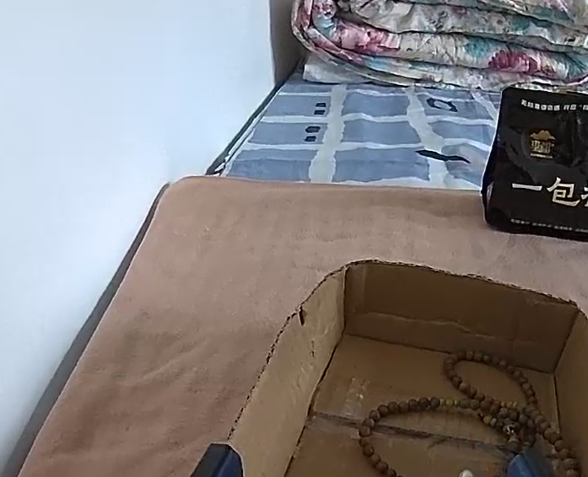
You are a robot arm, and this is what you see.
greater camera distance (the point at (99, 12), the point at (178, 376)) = point at (99, 12)
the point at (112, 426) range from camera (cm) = 30.5
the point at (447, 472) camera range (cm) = 25.7
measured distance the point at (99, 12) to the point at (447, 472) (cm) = 44.3
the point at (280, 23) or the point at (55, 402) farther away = point at (280, 23)
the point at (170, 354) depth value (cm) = 36.4
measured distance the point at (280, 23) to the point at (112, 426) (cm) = 106.0
